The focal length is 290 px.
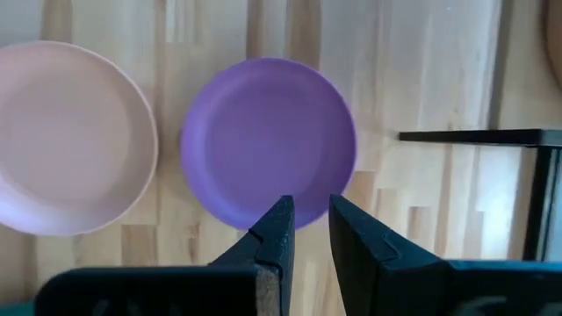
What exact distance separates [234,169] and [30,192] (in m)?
0.220

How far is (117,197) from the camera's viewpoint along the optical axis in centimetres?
32.0

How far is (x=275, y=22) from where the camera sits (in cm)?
32.8

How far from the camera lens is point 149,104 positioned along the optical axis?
318mm

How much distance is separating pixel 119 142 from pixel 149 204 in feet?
0.256

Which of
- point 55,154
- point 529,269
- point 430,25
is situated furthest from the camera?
point 430,25

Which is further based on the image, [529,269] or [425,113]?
[425,113]

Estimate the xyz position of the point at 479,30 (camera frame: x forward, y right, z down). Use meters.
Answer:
(0.366, 0.252, -0.167)

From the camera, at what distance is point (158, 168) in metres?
0.327

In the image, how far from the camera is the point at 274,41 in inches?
13.00

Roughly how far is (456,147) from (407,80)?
113 millimetres

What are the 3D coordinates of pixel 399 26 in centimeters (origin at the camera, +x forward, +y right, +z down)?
(35.0, 14.0, -16.4)

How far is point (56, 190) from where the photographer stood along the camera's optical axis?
0.311 meters

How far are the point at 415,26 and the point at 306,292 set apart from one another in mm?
366

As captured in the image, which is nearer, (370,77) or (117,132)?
(117,132)

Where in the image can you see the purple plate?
(269, 140)

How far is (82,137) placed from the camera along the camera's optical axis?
1.012 feet

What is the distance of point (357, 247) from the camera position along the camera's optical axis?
73 millimetres
